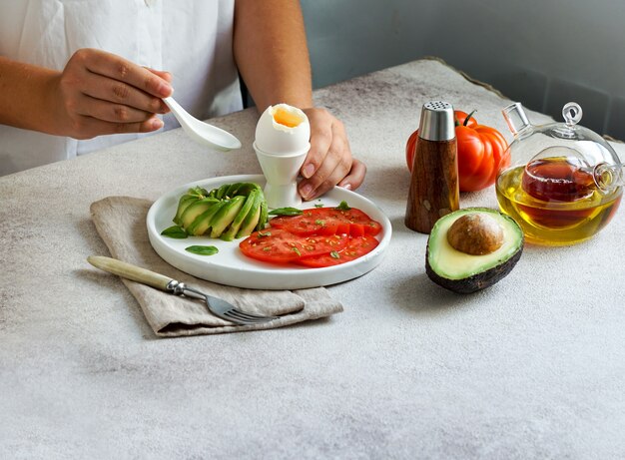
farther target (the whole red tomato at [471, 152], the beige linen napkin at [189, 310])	whole red tomato
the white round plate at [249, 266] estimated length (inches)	7
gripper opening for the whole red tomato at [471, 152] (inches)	4
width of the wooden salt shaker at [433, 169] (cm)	4
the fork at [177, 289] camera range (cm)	97
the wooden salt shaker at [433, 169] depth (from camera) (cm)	106
